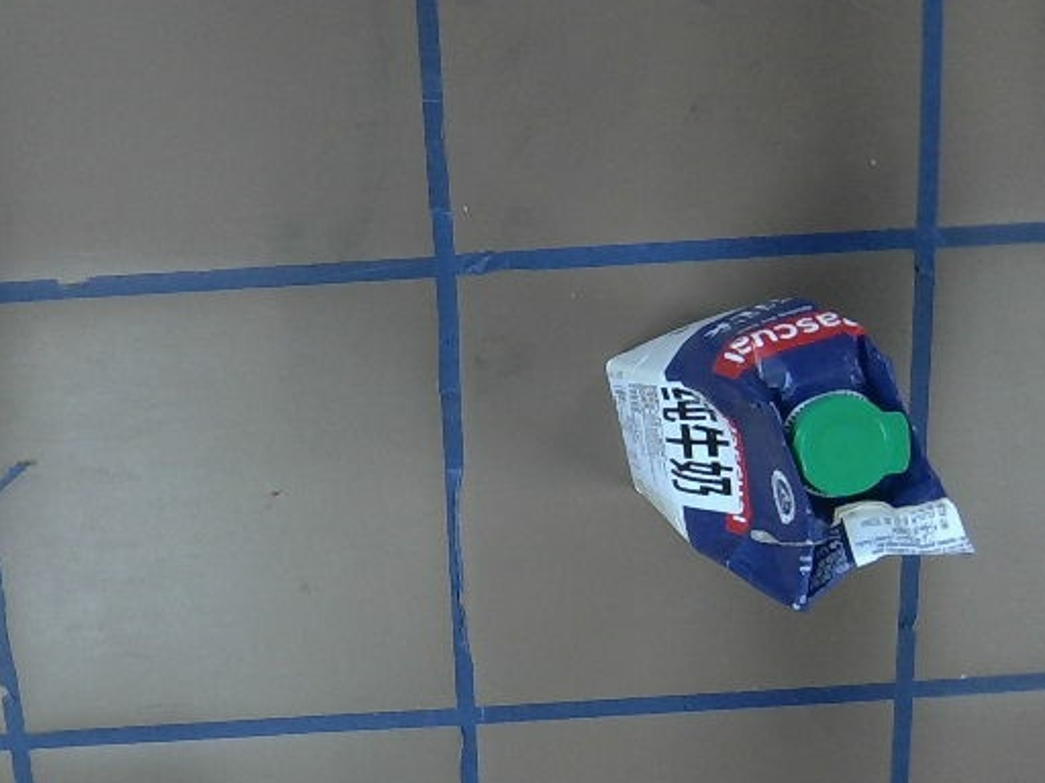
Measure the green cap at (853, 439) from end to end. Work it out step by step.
Physical size: about 3.5 cm
Edges: (799, 459), (906, 420)
Size in the image = sqrt((906 - 799)^2 + (459 - 420)^2) = 114 px
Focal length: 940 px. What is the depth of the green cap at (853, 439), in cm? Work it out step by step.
Depth = focal length * physical size / size in the image = 940 * 3.5 / 114 = 28.9 cm
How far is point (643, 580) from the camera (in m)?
0.497
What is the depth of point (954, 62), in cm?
44.7
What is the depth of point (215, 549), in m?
0.491
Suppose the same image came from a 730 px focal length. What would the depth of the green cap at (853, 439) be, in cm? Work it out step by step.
Depth = focal length * physical size / size in the image = 730 * 3.5 / 114 = 22.4 cm
